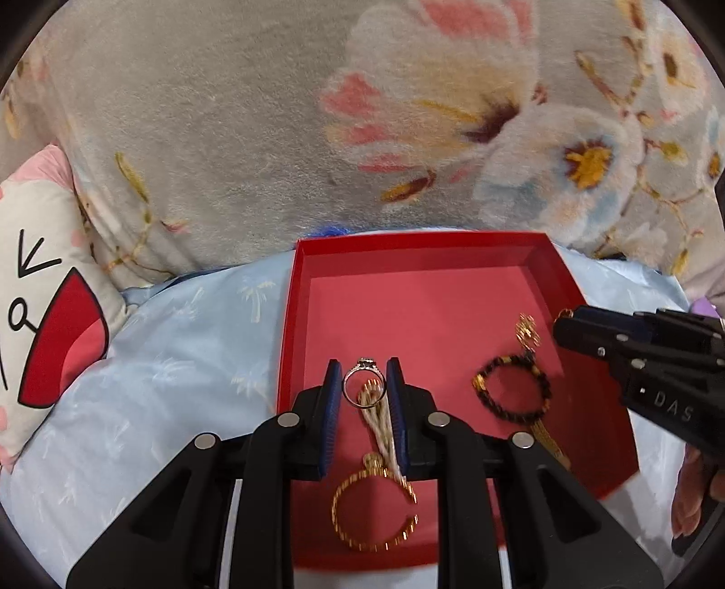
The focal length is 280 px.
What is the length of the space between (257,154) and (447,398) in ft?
0.840

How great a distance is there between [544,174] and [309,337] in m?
0.273

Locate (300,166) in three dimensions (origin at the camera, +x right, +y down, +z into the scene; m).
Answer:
(-0.056, -0.115, 0.227)

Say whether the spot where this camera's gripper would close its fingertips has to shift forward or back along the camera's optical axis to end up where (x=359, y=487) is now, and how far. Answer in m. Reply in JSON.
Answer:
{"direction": "forward", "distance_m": 0.022}

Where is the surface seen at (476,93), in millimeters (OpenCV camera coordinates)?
(88, -157, 163)

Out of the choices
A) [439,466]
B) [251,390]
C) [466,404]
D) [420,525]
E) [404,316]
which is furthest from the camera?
[404,316]

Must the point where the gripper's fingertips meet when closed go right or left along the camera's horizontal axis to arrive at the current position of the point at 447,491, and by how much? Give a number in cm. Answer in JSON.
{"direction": "right", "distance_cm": 2.0}

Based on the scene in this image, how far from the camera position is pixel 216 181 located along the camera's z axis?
8.95 inches

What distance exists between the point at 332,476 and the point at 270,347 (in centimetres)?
12.3

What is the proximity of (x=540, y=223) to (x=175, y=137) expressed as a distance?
1.260 ft

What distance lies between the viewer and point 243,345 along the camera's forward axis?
0.234m

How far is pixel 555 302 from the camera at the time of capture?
22.1cm

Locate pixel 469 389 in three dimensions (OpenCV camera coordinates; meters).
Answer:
(0.081, 0.073, 0.193)

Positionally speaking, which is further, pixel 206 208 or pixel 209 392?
pixel 206 208

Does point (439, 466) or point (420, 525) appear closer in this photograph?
point (439, 466)

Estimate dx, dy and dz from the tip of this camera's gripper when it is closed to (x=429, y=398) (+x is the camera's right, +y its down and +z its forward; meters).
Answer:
(0.023, 0.002, -0.040)

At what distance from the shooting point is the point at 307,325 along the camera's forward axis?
0.235 m

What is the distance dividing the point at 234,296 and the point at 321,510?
0.215 m

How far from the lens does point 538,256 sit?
0.246 m

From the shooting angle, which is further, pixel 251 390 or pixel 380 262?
pixel 380 262

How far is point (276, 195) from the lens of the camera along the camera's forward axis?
25.1 centimetres

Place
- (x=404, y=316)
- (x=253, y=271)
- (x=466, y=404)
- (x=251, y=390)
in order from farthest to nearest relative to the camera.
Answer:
(x=253, y=271)
(x=404, y=316)
(x=251, y=390)
(x=466, y=404)

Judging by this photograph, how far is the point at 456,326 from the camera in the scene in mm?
229

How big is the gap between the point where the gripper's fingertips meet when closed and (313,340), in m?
0.103

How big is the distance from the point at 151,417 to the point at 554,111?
449 millimetres

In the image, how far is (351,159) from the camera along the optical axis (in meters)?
0.222

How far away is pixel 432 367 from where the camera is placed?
0.678 feet
